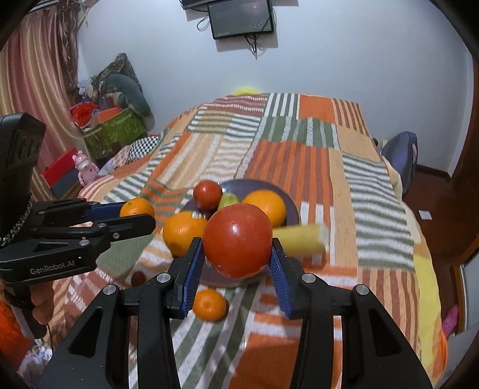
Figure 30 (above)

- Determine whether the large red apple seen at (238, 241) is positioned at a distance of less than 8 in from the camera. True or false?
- True
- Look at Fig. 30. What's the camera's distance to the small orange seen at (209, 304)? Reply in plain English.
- The small orange seen at (209, 304) has a depth from the camera of 6.5 in.
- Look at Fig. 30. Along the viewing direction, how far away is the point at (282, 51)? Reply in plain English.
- The point at (282, 51) sits 34.7 in from the camera.
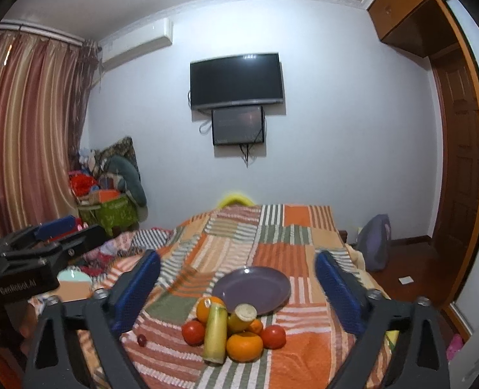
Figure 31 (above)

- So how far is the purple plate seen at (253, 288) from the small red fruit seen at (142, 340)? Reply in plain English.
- A string stretched from the purple plate seen at (253, 288) to the small red fruit seen at (142, 340) would measure 11.9 in.
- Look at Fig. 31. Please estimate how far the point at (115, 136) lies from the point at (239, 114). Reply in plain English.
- The segment joining the point at (115, 136) and the point at (239, 114) has a length of 50.5 in.
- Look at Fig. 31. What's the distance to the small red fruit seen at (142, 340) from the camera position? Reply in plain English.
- The camera is separated from the small red fruit seen at (142, 340) by 10.8 in.
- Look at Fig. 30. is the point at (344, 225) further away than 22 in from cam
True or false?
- False
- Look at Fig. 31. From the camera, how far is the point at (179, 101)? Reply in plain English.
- The camera sees the point at (179, 101) at a depth of 59.8 in.
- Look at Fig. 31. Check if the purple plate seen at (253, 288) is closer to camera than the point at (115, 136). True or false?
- True
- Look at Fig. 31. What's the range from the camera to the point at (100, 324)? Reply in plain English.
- The depth of the point at (100, 324) is 2.0 in.
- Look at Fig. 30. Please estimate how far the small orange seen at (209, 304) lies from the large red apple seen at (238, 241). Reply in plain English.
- Between the small orange seen at (209, 304) and the large red apple seen at (238, 241), the distance is 4.3 in.
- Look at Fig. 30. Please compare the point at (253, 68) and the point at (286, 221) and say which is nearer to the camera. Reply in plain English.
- Of the point at (286, 221) and the point at (253, 68), the one nearer the lens is the point at (286, 221).
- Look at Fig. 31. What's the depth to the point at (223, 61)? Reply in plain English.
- The camera is separated from the point at (223, 61) by 52.2 in.
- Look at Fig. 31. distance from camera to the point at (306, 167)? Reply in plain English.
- Relative to the camera, the point at (306, 167) sits at a depth of 58.8 in.
